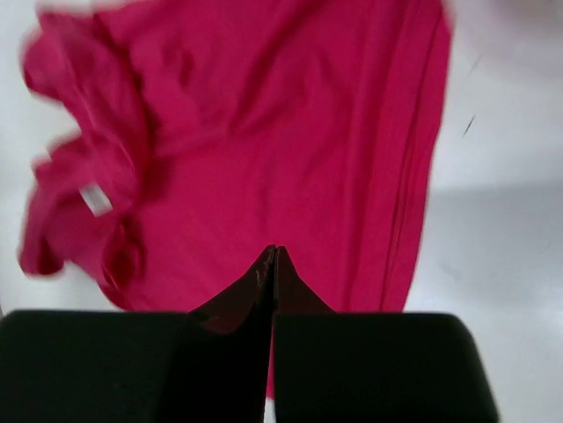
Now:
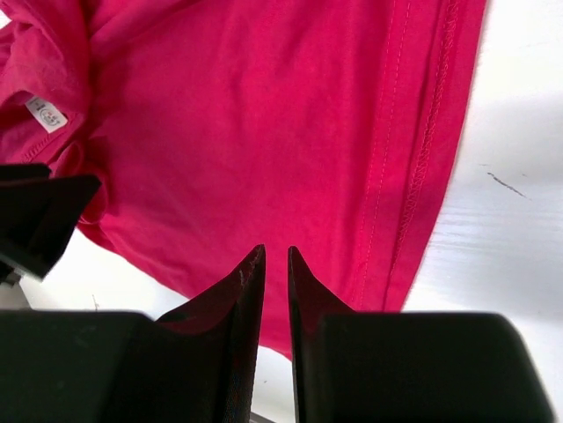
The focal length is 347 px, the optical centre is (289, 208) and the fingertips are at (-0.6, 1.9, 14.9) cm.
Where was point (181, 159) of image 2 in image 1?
[212, 242]
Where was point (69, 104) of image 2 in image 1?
[126, 196]
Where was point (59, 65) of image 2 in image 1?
[129, 171]
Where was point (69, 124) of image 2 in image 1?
[117, 209]
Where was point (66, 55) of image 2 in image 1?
[135, 164]
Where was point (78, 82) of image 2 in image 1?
[137, 181]
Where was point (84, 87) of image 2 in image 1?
[139, 184]
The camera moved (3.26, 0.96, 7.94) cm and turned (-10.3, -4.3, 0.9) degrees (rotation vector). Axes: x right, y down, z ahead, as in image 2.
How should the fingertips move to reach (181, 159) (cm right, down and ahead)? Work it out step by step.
Same point in image 1: (212, 242)
Lens distortion: small
Without the rotation = (212, 242) rotated by (10.3, 4.3, -0.9) degrees = (239, 180)
Shift in x = 239 - 181 = 58 px
Pixels from centre = 239 - 289 = -50 px
Depth = (focal length * move right - pixels from centre * move ahead) / shift = (347 * 3.26 - (-50) * 7.94) / 58 = (1131.22 - (-397)) / 58 = 1528.22 / 58 = 26.3 cm
Right of the camera = (x - centre x) * depth / focal length = (181 - 289) * 26.3 / 347 = -8.2 cm
Down from the camera = (y - centre y) * depth / focal length = (159 - 208) * 26.3 / 347 = -3.7 cm
From the fingertips = (right, down, depth) - fingertips = (-8.2, -3.7, 26.3) - (-0.6, 1.9, 14.9) = (-7.6, -5.6, 11.4) cm
Between the fingers? no
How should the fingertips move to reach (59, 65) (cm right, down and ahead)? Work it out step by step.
Same point in image 1: (129, 171)
Lens distortion: small
Without the rotation = (129, 171) rotated by (10.3, 4.3, -0.9) degrees = (154, 111)
Shift in x = 154 - 59 = 95 px
Pixels from centre = 154 - 289 = -135 px
Depth = (focal length * move right - pixels from centre * move ahead) / shift = (347 * 3.26 - (-135) * 7.94) / 95 = (1131.22 - (-1071.9)) / 95 = 2203.12 / 95 = 23.2 cm
Right of the camera: about -15.6 cm
Down from the camera: about -9.7 cm
From the fingertips = (right, down, depth) - fingertips = (-15.6, -9.7, 23.2) - (-0.6, 1.9, 14.9) = (-15.0, -11.6, 8.3) cm
Between the fingers? no
